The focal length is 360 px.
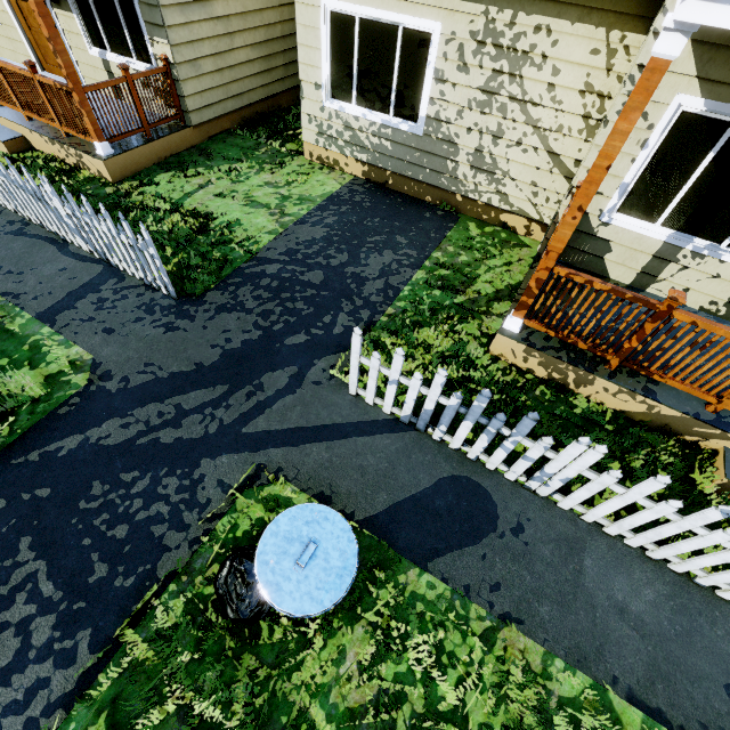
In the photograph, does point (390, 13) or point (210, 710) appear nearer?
point (210, 710)

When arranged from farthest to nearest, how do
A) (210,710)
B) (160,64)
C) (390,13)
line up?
(160,64), (390,13), (210,710)

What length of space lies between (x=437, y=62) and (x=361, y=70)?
1.35 metres

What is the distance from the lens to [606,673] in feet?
9.46

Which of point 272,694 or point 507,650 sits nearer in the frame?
point 272,694

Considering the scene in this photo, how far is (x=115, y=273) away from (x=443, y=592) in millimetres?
5793

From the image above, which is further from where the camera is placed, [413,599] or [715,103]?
[715,103]

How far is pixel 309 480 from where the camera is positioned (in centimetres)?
364

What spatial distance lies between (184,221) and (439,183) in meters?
4.43

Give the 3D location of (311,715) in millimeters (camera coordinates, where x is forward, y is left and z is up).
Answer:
(2576, 374, -2476)

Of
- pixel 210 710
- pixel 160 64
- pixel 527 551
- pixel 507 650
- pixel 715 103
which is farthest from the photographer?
pixel 160 64

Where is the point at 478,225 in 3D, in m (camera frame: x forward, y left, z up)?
(6.45, -2.01, 2.47)

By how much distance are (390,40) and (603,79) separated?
3050 millimetres

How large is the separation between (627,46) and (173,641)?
24.9 feet

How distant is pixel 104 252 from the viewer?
5.28 m

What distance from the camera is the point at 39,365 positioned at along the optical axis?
4.26 metres

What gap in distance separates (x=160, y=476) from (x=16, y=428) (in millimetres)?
1605

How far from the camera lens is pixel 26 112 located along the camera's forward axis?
679cm

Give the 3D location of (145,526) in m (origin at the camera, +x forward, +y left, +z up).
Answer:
(3.31, 1.99, -1.46)

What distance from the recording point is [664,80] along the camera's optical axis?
12.2 feet

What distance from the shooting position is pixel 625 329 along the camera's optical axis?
4594 millimetres

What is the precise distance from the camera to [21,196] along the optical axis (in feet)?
17.7

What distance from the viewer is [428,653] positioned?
2895mm
